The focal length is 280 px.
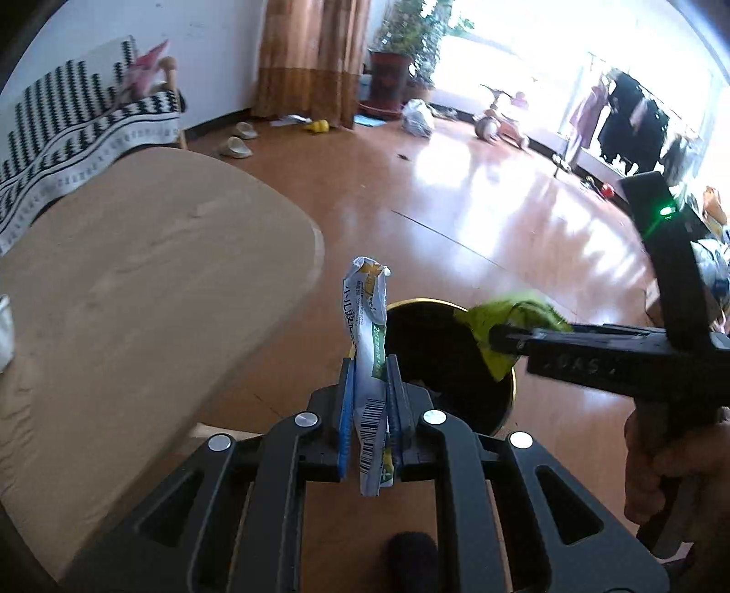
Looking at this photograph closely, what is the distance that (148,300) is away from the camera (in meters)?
0.159

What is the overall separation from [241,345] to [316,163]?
4.214ft

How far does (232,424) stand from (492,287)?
0.818 meters

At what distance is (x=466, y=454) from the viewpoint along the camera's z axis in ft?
0.199

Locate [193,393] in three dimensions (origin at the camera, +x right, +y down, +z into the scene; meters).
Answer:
(-0.095, 0.054, 0.127)

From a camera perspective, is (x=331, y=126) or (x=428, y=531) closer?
(x=428, y=531)

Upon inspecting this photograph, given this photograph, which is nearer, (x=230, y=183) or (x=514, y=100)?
(x=230, y=183)

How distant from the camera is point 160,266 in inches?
7.08

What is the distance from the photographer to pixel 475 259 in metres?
0.906

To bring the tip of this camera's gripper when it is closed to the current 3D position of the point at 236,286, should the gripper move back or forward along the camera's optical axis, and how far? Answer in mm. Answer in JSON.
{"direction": "forward", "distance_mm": 46}

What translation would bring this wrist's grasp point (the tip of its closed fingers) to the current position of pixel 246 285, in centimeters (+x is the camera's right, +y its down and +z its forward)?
(-8.1, -4.1, 4.8)

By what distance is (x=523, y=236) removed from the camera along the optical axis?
41.99 inches

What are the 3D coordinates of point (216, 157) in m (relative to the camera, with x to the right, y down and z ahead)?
(-0.827, -0.770, 1.262)

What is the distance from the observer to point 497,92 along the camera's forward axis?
1.694m

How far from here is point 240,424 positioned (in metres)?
0.496

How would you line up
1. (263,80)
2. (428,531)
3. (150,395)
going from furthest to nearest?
(263,80) → (428,531) → (150,395)

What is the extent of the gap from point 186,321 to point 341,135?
5.701 feet

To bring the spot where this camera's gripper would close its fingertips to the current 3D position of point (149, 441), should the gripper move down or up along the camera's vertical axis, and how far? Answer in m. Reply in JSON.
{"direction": "down", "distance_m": 0.045}

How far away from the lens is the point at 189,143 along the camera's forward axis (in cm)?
142.3

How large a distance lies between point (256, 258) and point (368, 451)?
155 millimetres

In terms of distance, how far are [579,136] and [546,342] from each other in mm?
2409

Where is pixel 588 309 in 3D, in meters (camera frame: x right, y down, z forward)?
(0.878, 0.053, 0.843)

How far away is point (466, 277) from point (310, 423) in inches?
33.13

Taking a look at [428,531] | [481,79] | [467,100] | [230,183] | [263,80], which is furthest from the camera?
[467,100]

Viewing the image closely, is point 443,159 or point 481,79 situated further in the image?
point 481,79

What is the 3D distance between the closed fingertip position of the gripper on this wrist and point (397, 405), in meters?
0.046

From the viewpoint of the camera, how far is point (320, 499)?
42.3 centimetres
